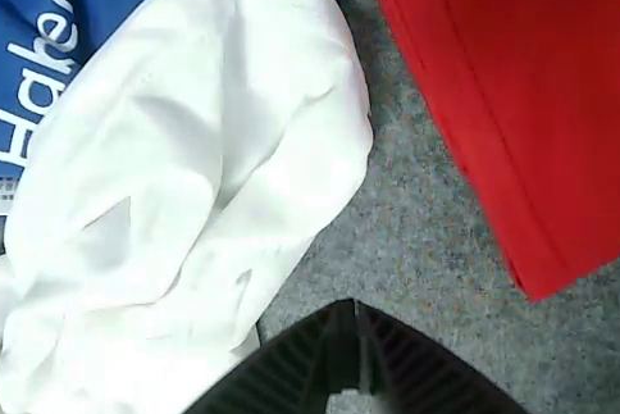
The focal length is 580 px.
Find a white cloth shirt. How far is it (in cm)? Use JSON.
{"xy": [205, 145], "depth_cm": 18.8}
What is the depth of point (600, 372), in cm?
24.5
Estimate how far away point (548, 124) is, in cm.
20.4
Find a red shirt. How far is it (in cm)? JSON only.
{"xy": [603, 57], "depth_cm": 19.9}
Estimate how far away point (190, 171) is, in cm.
17.9
